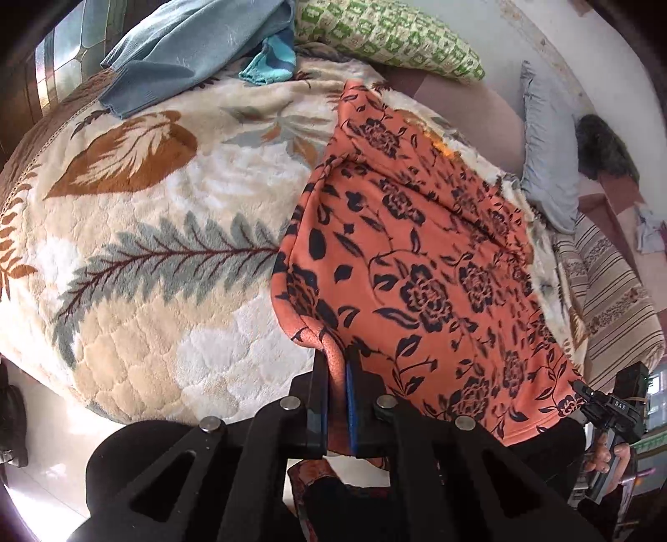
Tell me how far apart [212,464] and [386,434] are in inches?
2.07

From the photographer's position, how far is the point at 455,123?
56.2cm

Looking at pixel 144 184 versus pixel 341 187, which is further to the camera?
pixel 341 187

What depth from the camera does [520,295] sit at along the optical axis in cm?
36.7

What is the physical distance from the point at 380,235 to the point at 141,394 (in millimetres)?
248

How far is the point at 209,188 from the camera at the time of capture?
0.187m

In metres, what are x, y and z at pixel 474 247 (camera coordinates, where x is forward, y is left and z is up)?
(0.340, -0.213, 0.060)

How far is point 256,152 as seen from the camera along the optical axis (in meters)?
0.227

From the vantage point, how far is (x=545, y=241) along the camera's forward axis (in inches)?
24.47

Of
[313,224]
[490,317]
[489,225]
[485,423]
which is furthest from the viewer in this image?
[489,225]

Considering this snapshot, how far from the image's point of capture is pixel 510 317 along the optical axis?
320 millimetres

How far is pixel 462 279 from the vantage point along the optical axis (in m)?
0.287

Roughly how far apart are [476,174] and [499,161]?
277mm

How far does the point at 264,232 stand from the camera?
19.6cm

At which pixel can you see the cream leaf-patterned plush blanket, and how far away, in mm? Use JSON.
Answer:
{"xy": [166, 233], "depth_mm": 161}

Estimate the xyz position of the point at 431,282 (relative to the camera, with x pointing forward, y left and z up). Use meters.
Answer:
(0.257, -0.104, 0.004)

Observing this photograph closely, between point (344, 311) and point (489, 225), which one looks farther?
point (489, 225)

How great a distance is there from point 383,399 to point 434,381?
0.164 m
